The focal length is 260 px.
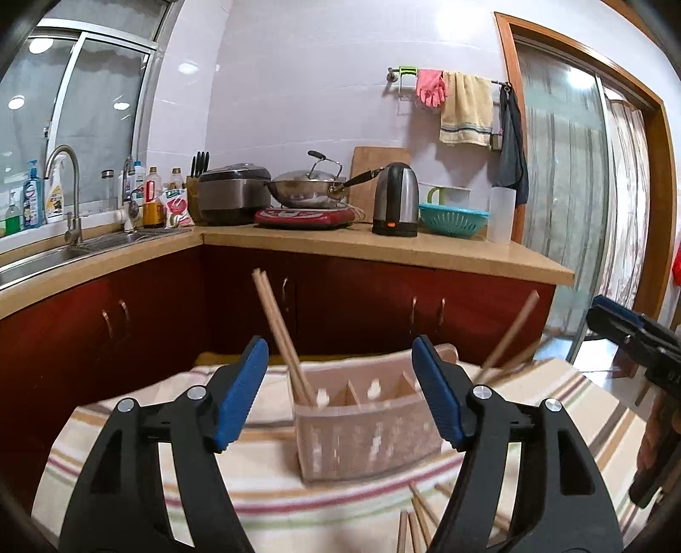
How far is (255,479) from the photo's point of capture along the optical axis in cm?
22.4

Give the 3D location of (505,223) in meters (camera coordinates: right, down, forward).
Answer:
(0.614, -0.191, 0.826)

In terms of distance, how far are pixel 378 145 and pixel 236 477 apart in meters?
1.224

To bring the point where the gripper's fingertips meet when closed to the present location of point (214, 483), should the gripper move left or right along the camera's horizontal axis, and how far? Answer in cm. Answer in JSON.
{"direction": "left", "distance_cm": 3.0}

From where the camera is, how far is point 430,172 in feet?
3.442

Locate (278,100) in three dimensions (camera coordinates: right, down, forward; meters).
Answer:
(-0.331, -0.920, 1.134)

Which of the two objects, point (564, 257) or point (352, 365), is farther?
point (564, 257)

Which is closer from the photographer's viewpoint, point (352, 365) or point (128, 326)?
point (352, 365)

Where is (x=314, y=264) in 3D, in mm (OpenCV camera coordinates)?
(-71, -26, 697)

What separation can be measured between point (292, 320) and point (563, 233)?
1495 millimetres

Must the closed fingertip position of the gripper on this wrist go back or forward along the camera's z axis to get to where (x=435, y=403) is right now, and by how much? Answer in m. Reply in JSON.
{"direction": "back", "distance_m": 0.045}

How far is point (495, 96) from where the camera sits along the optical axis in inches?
32.75

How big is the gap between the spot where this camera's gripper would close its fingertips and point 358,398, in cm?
16.3

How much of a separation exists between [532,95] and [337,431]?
5.809 feet

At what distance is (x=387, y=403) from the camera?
196 millimetres

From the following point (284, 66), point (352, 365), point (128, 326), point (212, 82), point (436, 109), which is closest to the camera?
point (352, 365)

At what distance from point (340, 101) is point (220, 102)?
0.781 metres

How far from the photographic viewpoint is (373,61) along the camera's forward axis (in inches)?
37.58

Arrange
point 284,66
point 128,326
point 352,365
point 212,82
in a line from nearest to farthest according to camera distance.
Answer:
1. point 352,365
2. point 128,326
3. point 284,66
4. point 212,82

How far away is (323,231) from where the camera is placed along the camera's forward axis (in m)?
0.810

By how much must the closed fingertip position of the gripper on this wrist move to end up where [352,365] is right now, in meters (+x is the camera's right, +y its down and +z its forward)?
(0.012, 0.054, 0.117)

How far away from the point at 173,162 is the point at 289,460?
1.464 m

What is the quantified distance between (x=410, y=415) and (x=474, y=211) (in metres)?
0.768

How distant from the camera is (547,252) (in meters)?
1.141

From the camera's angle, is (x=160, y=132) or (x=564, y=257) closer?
(x=160, y=132)

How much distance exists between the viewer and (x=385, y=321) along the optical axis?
2.227 feet

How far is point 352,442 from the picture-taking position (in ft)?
0.670
